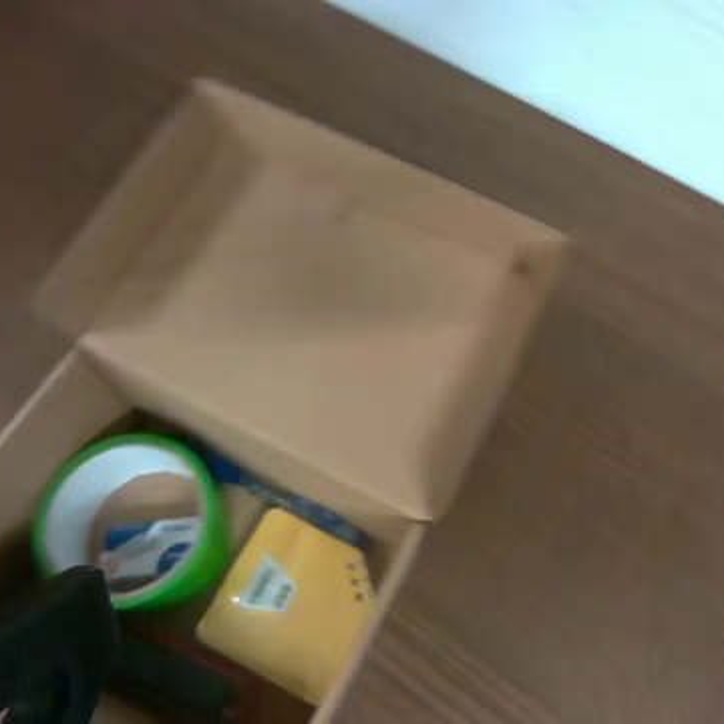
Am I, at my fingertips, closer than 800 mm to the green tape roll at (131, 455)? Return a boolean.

True

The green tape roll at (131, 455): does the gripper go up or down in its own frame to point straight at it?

Down

